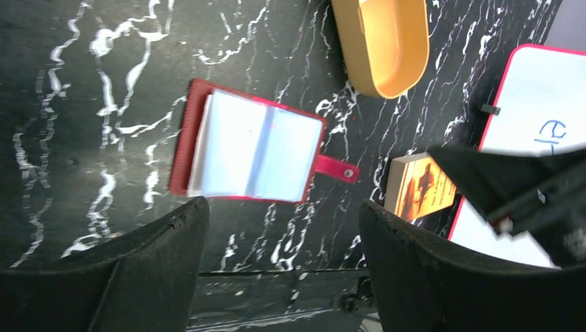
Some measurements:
I need to move sideways to line up with the red cover at pixel (328,166), and the move is 51 millimetres right.
Measured sideways from the fingers, the position of the orange-brown book is 211 millimetres right.
The gripper's remaining advance to be level with the orange-brown book is 195 millimetres.
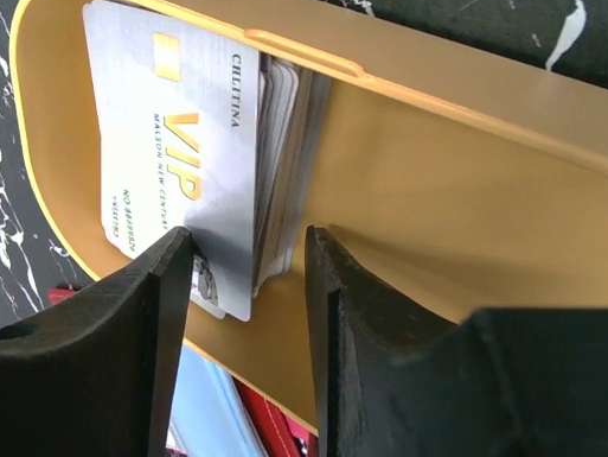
I need to move sideways to line up with the white credit card at pixel (173,74), and the move is 16 millimetres left.
Measured sideways from the fingers, the position of the card holder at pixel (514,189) is 66 millimetres right.
The gripper's remaining advance to be level with the white credit card at pixel (173,74) is 18 millimetres.
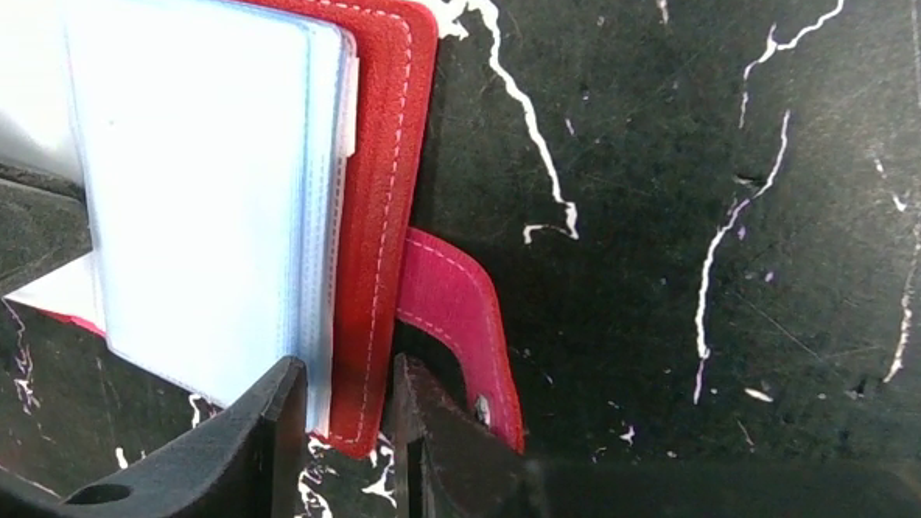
I need to move sideways to line up with the red cover at pixel (391,24), and the move is 10 millimetres right.
The gripper's remaining advance to be level with the red cover at pixel (391,24) is 28 millimetres.
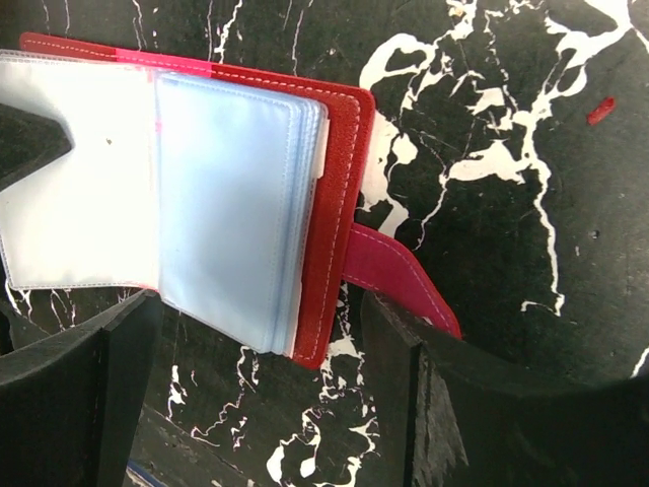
I need to move sideways to line up with the red cover at pixel (348,100), and the move is 28 millimetres right.
The gripper's remaining advance to be level with the red cover at pixel (348,100) is 34 millimetres.
